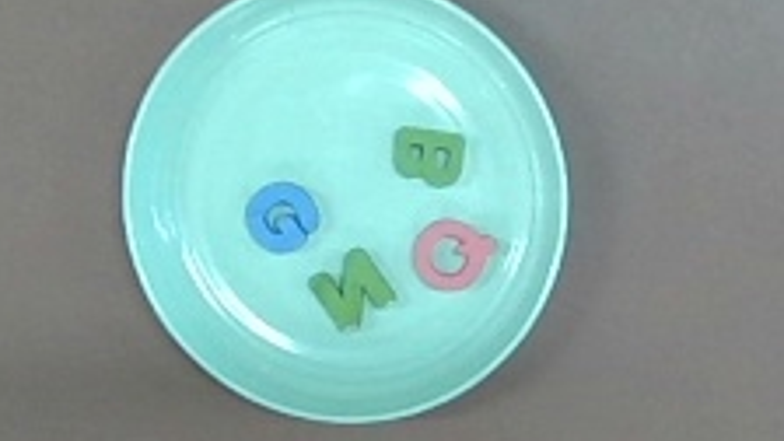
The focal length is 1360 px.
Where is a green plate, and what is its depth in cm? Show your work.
Location: (344, 176)
Opposite edges: (124, 199), (565, 199)
Size in the image = 565 - 124 = 441 px
Physical size: about 19.6 cm
Depth = focal length * physical size / size in the image = 1360 * 19.6 / 441 = 60.4 cm
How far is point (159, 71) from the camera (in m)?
0.587
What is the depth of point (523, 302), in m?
0.614
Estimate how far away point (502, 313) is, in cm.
61.9
